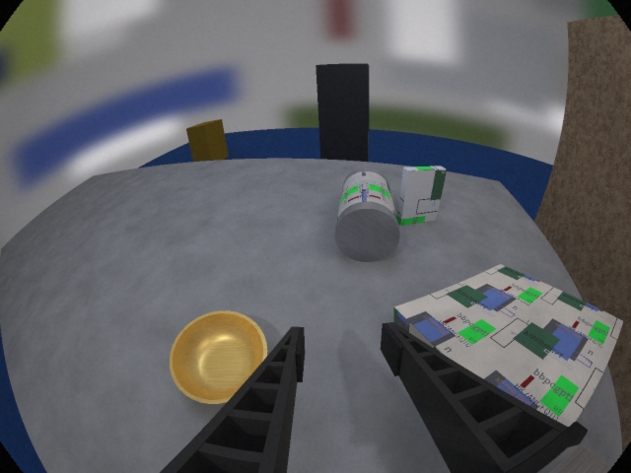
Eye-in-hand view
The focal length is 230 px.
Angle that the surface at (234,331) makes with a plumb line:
43 deg
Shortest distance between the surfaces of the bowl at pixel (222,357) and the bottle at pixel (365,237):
12.0cm
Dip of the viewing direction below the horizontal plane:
36 deg
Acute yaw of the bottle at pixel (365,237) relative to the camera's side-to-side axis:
80 deg
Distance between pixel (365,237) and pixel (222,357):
17.8cm
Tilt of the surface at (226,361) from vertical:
90 deg
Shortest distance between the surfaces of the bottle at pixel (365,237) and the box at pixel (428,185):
1.1cm
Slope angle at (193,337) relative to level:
59 deg
